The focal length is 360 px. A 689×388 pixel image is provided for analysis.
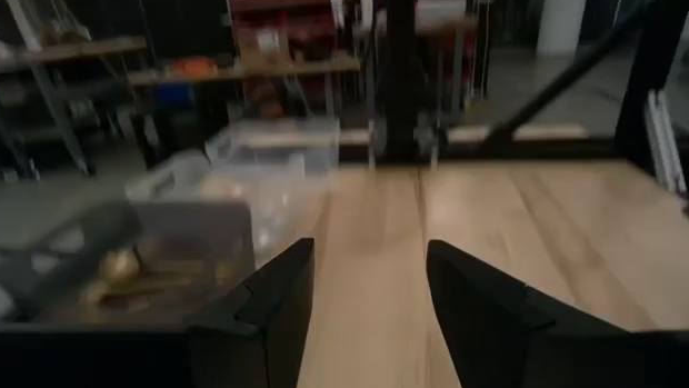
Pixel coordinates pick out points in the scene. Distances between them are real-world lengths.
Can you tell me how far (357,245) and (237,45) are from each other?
2533 mm

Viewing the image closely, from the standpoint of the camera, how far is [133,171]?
3.051m

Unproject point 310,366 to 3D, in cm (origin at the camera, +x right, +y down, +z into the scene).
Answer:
(-2.7, 13.8, 28.7)

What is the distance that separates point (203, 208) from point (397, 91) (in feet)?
1.139

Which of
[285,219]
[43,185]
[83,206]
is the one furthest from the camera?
[43,185]

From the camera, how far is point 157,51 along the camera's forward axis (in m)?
4.015

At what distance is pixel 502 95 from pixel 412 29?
146.38 inches

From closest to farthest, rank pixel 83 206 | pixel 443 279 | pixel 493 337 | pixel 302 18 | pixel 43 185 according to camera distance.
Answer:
1. pixel 493 337
2. pixel 443 279
3. pixel 83 206
4. pixel 43 185
5. pixel 302 18

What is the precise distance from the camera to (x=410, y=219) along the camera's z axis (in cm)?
47.6

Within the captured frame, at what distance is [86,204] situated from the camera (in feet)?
8.376

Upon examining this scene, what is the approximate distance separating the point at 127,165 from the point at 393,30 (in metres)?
3.365

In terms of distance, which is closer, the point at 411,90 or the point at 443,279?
the point at 443,279

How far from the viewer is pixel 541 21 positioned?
4497 millimetres

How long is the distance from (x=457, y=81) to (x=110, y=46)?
10.424ft

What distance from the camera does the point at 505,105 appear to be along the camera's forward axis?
11.378ft

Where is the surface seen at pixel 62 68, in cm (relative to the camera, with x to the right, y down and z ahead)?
(-242.0, -107.9, 306.5)

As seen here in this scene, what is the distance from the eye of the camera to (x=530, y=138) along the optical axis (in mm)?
652

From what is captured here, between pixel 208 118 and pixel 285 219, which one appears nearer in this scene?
pixel 285 219

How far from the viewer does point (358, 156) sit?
672 millimetres

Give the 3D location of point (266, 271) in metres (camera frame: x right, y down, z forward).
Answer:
(-0.017, 0.017, 0.080)

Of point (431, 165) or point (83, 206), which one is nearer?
point (431, 165)

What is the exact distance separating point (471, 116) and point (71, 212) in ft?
10.595

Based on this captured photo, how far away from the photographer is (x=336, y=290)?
364mm
